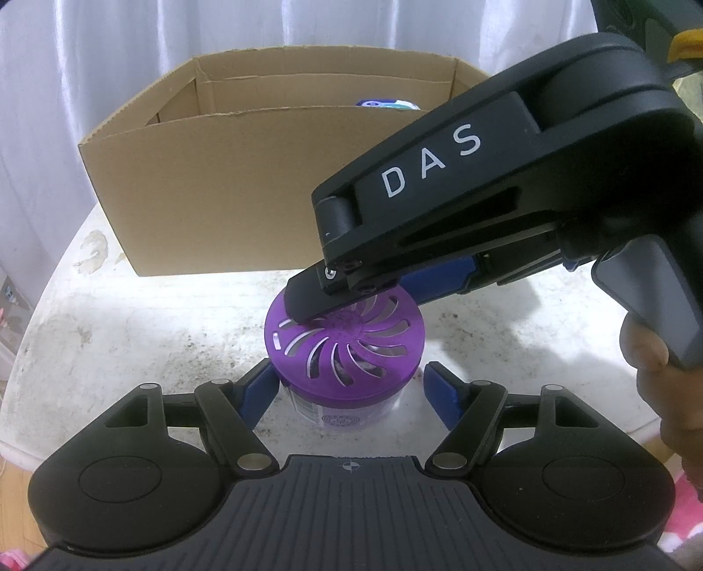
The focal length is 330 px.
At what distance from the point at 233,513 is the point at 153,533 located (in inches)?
0.60

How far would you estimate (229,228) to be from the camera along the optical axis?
159mm

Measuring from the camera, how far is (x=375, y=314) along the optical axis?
11.9 cm

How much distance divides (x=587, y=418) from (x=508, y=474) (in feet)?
0.115

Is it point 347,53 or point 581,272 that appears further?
point 347,53

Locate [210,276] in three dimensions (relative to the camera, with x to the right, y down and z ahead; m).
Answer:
(-0.083, -0.005, 0.186)

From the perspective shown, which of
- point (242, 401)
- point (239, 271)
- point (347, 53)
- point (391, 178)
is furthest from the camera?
point (347, 53)

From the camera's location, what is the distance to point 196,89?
0.856ft

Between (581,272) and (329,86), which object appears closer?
(581,272)

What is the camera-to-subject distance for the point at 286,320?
0.118 meters

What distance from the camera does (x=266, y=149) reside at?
0.129m

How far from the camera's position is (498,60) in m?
0.387

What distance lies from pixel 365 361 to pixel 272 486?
0.201ft

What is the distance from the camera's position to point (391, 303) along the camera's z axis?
0.399 feet

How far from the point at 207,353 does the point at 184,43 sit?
0.456 metres

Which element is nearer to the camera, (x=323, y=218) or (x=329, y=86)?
(x=323, y=218)

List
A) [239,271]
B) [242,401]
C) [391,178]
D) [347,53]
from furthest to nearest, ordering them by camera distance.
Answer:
[347,53] → [239,271] → [242,401] → [391,178]

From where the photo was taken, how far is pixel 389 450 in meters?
0.131

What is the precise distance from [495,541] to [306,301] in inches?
3.28

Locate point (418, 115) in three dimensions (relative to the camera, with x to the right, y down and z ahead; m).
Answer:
(0.029, -0.072, 0.126)

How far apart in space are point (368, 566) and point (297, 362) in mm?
79

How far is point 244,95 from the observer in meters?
0.285

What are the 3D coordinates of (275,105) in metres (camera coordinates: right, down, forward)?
(-0.076, -0.185, 0.300)
